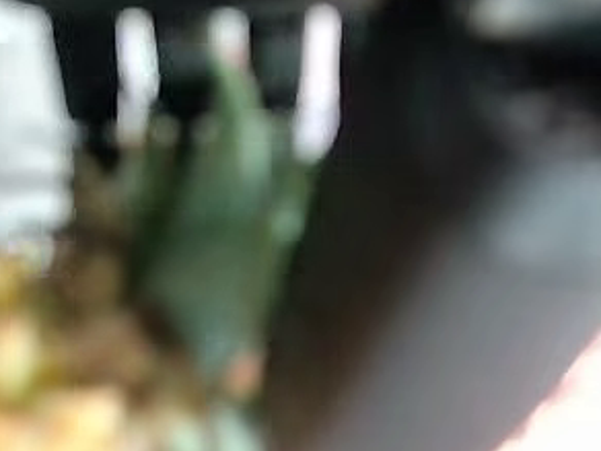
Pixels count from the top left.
The picture puts the spot at pixel [334, 266] at a depth of 6.2 centimeters.
Of the spot at pixel [575, 101] and the spot at pixel [89, 87], the one sitting further away is the spot at pixel [89, 87].
Checking the spot at pixel [105, 180] against the spot at pixel [342, 21], the one with less depth is the spot at pixel [342, 21].
The spot at pixel [334, 266] and the spot at pixel [309, 421] are 2.5 centimeters apart.
The spot at pixel [309, 421] sits 7.7 centimeters from the camera.
The spot at pixel [188, 276] lies at roughly 14.1 centimeters from the camera.
